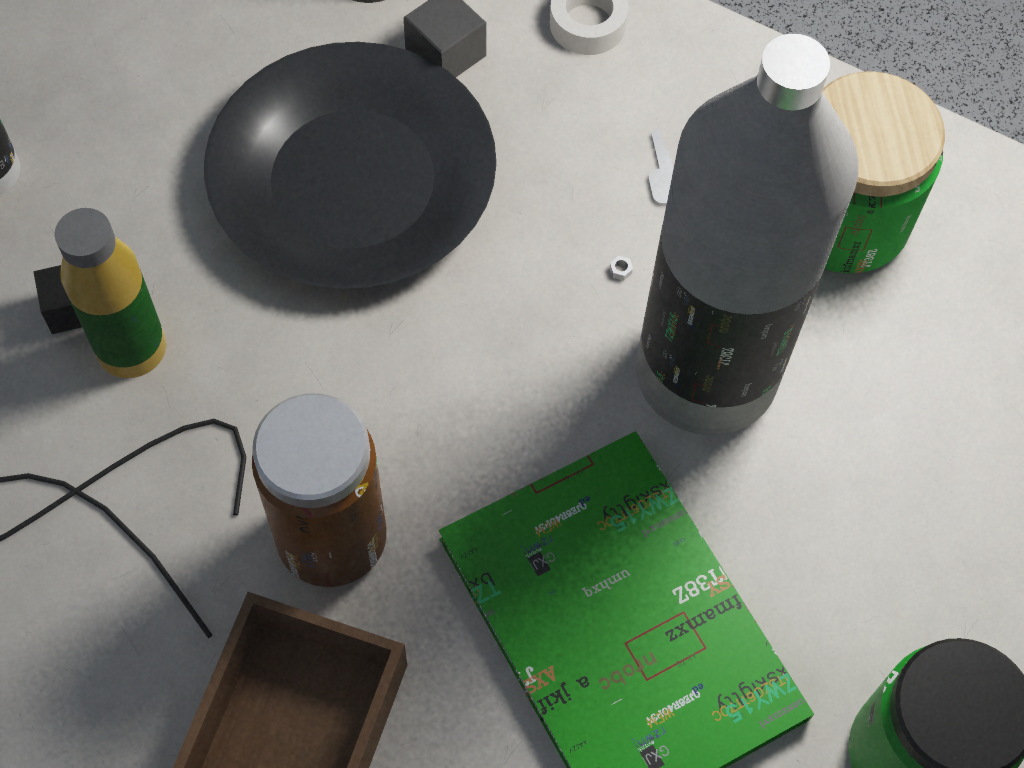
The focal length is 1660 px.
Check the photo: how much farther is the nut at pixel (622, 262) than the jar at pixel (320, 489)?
0.212 m.

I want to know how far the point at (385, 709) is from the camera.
0.898 m.

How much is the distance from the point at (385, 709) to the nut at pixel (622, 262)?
0.321 m.

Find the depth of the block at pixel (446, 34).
1.070 m.

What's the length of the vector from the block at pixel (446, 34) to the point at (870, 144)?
0.286 m.

